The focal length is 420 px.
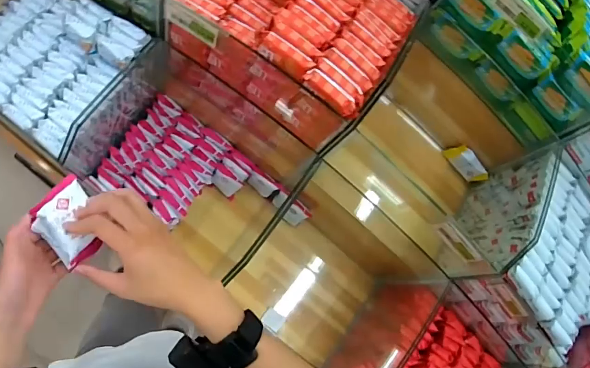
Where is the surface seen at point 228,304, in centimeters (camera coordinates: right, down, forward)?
(-5.8, 10.9, 37.0)

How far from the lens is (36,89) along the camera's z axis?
1.783ft

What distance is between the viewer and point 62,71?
0.562 metres

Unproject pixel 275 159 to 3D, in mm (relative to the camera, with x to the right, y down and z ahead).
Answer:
(-34, -44, 755)

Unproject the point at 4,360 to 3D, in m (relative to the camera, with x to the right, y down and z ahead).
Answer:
(-0.258, 0.166, 0.293)

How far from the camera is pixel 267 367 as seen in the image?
1.222 feet

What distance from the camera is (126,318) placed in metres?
0.589

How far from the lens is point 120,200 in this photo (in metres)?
0.355

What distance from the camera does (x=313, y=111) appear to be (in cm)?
54.7

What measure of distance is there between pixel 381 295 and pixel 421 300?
13.6cm

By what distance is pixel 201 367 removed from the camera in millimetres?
373

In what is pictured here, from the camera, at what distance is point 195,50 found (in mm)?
565

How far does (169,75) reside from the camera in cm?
68.5
